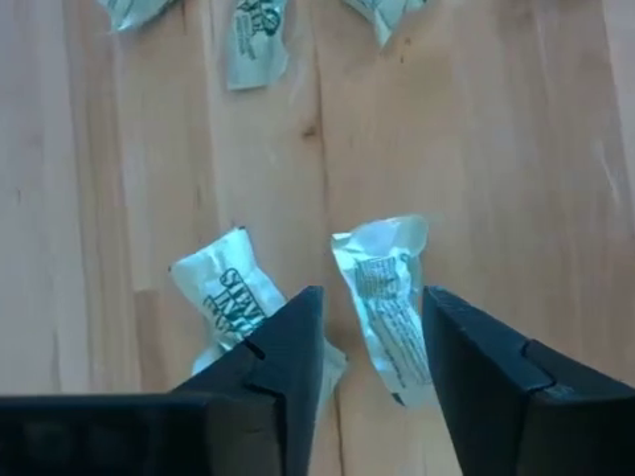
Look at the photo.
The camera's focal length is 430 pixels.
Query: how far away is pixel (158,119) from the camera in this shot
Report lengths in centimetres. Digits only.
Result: 17.4
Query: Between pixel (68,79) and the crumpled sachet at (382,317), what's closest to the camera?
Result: crumpled sachet at (382,317)
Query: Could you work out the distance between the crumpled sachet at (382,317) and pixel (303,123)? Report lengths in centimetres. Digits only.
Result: 7.2
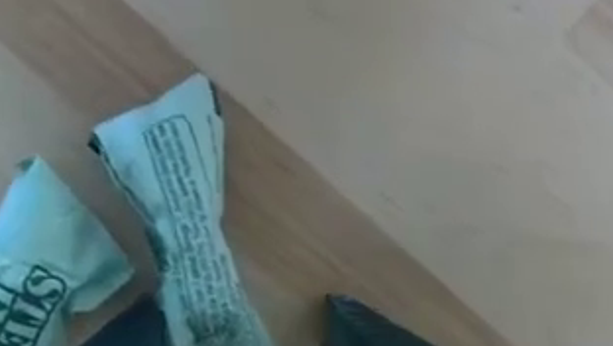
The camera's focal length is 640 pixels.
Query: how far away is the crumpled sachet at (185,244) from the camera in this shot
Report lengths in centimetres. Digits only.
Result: 9.5
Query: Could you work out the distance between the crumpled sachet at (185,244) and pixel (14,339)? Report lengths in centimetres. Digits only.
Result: 3.1
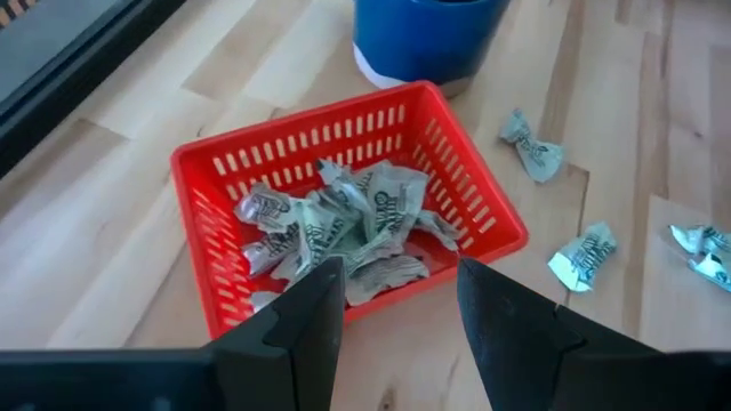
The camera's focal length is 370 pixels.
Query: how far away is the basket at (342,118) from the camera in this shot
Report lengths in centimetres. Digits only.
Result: 21.4
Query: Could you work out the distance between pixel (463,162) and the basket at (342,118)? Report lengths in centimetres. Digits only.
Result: 7.3
